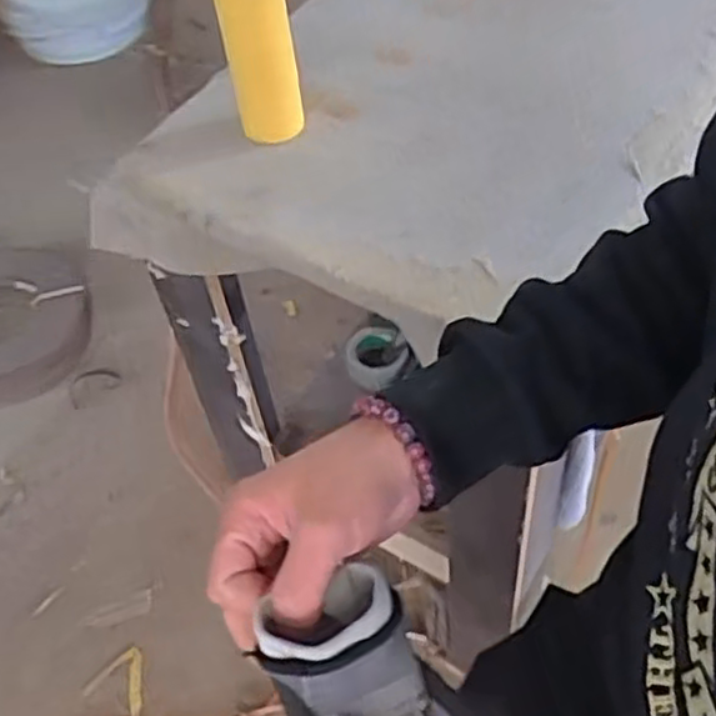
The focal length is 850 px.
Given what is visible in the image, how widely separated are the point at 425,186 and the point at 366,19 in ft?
0.932

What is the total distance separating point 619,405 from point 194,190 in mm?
542

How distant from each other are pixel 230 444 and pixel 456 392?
0.836 m

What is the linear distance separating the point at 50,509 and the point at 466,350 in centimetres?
143.4

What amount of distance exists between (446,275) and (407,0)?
459 mm

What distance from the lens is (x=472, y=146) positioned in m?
0.908

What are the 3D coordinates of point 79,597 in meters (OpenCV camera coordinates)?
(-0.519, 0.447, 1.599)

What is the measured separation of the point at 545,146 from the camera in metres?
0.908

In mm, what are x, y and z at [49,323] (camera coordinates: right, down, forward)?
(-746, -85, 2075)

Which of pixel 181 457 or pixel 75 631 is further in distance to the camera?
pixel 181 457

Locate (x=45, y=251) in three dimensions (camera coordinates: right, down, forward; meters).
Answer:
(-0.812, -0.277, 2.231)

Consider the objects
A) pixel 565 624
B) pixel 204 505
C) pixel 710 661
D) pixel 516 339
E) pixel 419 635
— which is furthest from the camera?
pixel 204 505

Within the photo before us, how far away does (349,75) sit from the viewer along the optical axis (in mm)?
983

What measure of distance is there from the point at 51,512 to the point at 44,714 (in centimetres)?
37.4

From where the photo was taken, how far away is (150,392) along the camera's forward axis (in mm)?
1920

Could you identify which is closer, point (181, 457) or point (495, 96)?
point (495, 96)

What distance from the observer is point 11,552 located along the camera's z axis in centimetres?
164.6

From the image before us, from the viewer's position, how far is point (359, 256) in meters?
0.791

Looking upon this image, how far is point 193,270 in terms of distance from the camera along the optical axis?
0.936 metres

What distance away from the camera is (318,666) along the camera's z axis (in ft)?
1.257

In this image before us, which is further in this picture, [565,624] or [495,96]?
[495,96]

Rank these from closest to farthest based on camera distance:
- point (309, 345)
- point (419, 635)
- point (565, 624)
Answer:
point (565, 624) < point (419, 635) < point (309, 345)

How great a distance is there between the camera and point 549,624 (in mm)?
625
